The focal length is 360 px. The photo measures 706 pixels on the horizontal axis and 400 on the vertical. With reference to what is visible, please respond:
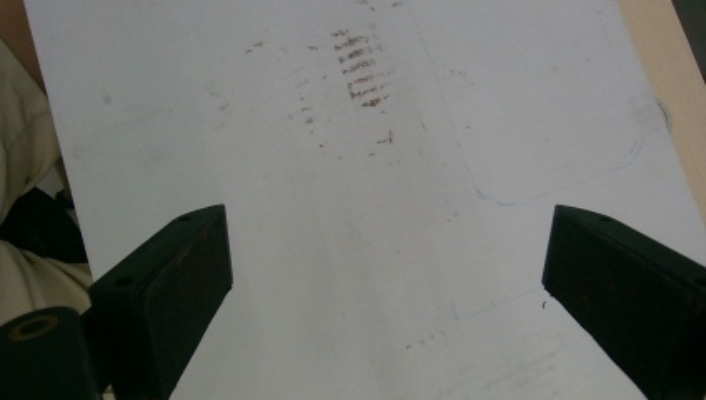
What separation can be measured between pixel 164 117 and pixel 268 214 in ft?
0.368

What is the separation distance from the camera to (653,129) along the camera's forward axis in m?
0.336

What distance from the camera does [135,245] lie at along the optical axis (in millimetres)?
268

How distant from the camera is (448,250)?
296 mm

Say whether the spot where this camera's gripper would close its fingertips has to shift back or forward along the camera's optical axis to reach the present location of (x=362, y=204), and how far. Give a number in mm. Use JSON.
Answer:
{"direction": "forward", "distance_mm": 179}

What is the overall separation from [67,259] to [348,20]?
1.492ft

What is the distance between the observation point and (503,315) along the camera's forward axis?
0.295 m

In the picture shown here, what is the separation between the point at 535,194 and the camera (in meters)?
0.312

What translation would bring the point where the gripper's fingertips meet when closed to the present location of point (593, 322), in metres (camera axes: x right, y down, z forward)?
(0.046, 0.021, -0.031)

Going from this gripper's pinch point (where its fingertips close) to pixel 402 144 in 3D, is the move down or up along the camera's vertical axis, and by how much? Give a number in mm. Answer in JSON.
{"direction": "up", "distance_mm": 53}

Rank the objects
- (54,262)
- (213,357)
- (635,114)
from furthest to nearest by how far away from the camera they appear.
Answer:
(54,262)
(635,114)
(213,357)

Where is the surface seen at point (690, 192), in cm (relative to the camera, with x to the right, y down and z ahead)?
(31.2, -0.6, 33.3)

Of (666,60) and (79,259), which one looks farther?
(79,259)

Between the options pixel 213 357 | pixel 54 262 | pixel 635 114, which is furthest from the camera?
pixel 54 262

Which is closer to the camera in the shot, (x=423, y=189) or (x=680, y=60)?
(x=423, y=189)

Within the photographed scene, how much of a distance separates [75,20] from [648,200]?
1.671 feet

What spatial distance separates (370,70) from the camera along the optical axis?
1.007 feet

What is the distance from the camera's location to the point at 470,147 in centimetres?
31.0

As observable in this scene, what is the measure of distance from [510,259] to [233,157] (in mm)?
240

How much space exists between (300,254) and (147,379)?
0.713 ft

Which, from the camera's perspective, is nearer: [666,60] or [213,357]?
[213,357]

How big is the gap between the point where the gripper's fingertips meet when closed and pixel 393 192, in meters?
0.186

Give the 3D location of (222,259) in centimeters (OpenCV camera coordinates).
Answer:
(-3.4, 1.5, 9.4)

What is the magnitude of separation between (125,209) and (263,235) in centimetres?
10.5

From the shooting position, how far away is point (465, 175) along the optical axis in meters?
0.306

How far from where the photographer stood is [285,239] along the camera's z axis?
0.281 metres

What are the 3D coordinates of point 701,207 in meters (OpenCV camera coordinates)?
(0.342, 0.008, 0.353)
